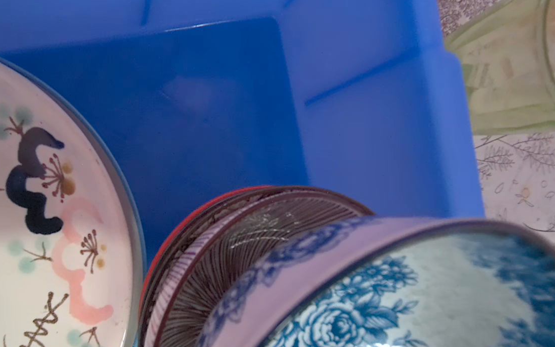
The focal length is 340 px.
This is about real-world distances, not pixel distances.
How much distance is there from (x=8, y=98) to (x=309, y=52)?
6.60 inches

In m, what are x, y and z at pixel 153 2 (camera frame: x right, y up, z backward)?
(-0.066, 0.083, -0.173)

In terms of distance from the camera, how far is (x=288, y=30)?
0.236 meters

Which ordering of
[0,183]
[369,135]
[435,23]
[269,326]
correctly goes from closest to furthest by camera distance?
[269,326] → [0,183] → [435,23] → [369,135]

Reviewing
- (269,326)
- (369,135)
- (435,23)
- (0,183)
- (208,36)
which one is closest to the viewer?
(269,326)

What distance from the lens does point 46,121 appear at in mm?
132

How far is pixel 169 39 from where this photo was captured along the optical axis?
20.5 centimetres

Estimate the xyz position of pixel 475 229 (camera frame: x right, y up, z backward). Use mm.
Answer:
(41, -12, -87)

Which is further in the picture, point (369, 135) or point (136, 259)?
point (369, 135)

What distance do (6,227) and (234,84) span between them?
0.154m

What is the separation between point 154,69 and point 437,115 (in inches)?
5.85

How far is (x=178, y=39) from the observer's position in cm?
20.8

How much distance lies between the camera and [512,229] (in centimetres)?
9.1

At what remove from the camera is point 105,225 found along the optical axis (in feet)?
0.468

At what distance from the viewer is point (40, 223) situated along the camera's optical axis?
0.447 feet

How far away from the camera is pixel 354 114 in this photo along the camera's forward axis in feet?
0.660

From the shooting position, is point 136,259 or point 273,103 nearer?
point 136,259

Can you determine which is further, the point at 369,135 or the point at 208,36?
the point at 208,36

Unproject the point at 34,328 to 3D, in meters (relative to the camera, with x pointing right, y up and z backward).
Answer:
(-0.115, -0.069, -0.133)

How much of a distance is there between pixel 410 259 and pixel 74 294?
0.464 feet

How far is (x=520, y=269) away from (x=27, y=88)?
0.179 m

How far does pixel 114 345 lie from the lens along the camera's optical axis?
0.139 meters

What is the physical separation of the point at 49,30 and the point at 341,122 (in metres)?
0.166
